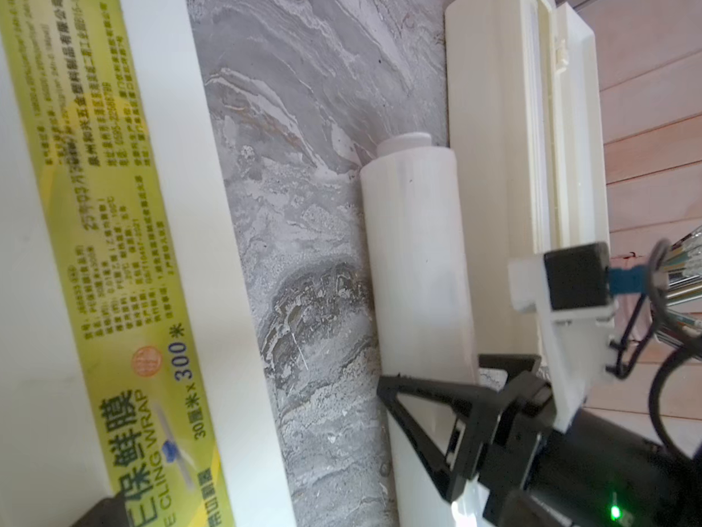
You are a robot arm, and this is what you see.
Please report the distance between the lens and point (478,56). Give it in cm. 37.9 cm
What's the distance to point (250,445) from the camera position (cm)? 11.8 cm
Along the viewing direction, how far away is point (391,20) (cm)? 35.4 cm
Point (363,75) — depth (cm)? 31.9 cm
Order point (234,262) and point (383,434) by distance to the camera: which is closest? point (234,262)
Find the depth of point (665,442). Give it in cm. 21.6 cm
